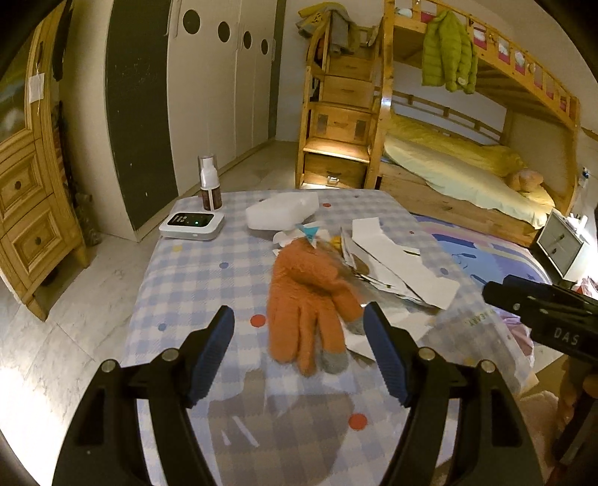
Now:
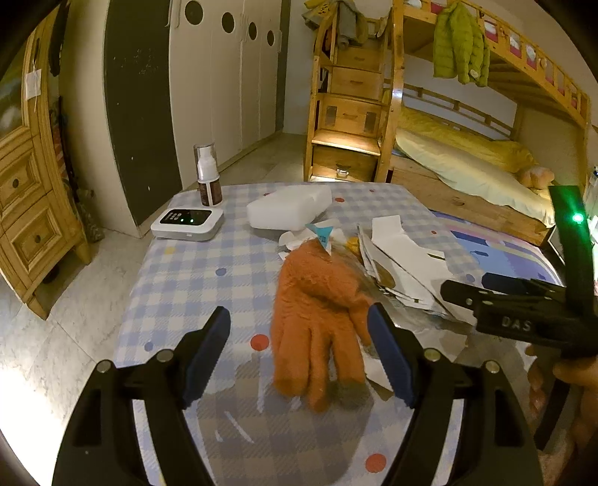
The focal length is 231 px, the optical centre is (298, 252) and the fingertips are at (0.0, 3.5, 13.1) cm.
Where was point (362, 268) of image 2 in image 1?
[341, 259]
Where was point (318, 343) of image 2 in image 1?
[306, 320]
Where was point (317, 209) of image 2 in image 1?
[306, 212]
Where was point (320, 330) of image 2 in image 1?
[307, 309]
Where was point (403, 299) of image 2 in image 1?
[376, 284]
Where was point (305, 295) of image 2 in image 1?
[295, 283]
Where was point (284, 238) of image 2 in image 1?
[277, 237]
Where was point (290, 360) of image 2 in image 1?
[283, 333]
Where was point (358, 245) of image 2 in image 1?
[341, 242]
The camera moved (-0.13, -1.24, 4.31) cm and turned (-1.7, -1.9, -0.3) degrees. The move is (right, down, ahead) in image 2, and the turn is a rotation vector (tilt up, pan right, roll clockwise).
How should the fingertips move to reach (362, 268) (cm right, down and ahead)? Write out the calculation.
In image 1: (341, 259)
Lens distortion: small
Without the rotation = (341, 259) rotated by (1.7, 1.9, 0.3) degrees = (349, 252)
Shift in y = 252 - 268 = -16 px
Pixels from centre = 252 - 252 = 0 px
Depth = (focal length * move down - pixels from centre * move ahead) / shift = (231 * (-1.24) - 0 * 4.31) / (-16) = (-286.44 - 0) / (-16) = -286.44 / (-16) = 17.9 cm
Right of the camera = (x - centre x) * depth / focal length = (362 - 298) * 17.9 / 231 = 5.0 cm
Down from the camera = (y - centre y) * depth / focal length = (268 - 252) * 17.9 / 231 = 1.2 cm
From the fingertips = (right, down, depth) - fingertips = (5.0, 1.2, 17.9) - (0.0, 3.5, 13.1) = (5.0, -2.3, 4.8) cm
Would closing now pinch that exact spot? no
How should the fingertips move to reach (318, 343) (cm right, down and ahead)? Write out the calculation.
In image 1: (306, 320)
Lens distortion: too large to triangulate
Depth: about 15.6 cm
Right of the camera: about 1.4 cm
Down from the camera: about 6.5 cm
From the fingertips = (right, down, depth) - fingertips = (1.4, 6.5, 15.6) - (0.0, 3.5, 13.1) = (1.4, 3.0, 2.5) cm
Would closing now pinch that exact spot? no
